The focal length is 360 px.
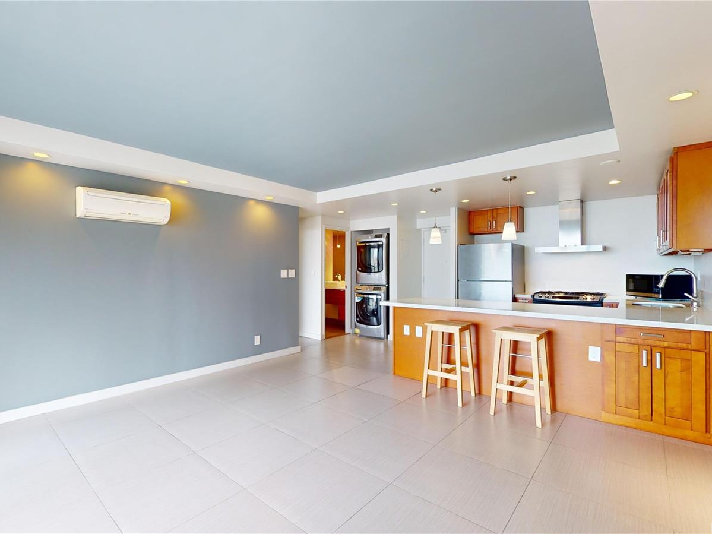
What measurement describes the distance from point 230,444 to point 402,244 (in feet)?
14.7

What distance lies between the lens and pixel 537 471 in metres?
2.25

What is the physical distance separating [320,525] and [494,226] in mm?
4855

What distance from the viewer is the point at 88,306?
3.11m

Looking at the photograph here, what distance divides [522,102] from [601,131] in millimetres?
1051

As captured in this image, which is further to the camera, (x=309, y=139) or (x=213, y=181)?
(x=213, y=181)

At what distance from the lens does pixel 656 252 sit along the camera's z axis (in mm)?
4809

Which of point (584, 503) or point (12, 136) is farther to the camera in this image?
point (12, 136)

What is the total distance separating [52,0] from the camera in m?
1.40

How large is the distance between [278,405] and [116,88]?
2.66 m

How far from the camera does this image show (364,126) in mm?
2859

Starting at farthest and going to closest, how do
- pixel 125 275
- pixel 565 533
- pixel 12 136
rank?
pixel 125 275
pixel 12 136
pixel 565 533

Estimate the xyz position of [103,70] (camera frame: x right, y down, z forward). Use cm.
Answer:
(-143, -111, 192)

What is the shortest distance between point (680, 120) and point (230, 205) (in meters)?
4.00

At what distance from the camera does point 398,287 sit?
6169mm

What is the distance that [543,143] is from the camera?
3.36 m

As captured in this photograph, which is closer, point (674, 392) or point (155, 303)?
point (674, 392)

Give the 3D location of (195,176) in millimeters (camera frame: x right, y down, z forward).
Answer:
(-1704, -950, 3676)

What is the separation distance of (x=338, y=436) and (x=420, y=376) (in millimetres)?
1676

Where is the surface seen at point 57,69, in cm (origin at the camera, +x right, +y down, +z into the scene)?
(-168, -111, 189)

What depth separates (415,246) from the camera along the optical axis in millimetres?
6672

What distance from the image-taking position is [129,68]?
6.26ft

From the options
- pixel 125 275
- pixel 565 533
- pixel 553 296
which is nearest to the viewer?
pixel 565 533
